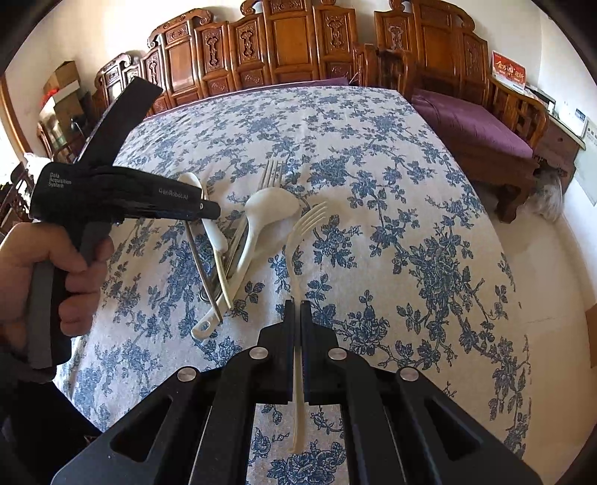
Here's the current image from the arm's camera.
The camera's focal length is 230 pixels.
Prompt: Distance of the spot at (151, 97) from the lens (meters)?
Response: 0.113 meters

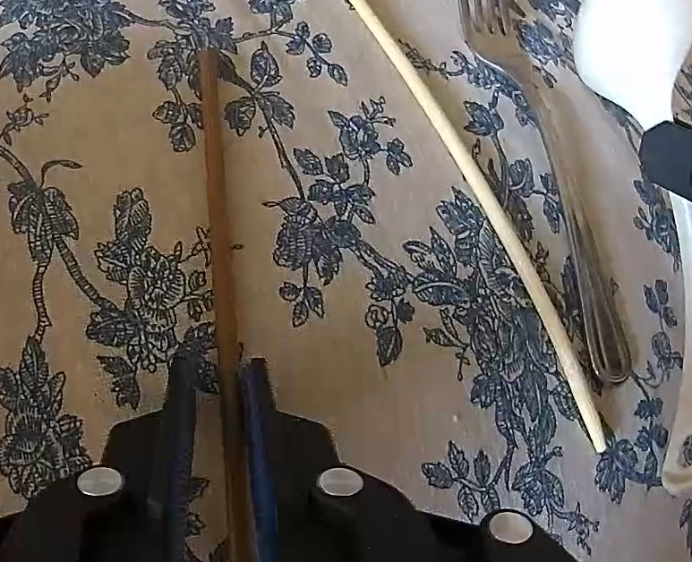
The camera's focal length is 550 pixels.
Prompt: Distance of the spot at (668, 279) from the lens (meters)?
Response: 0.190 meters

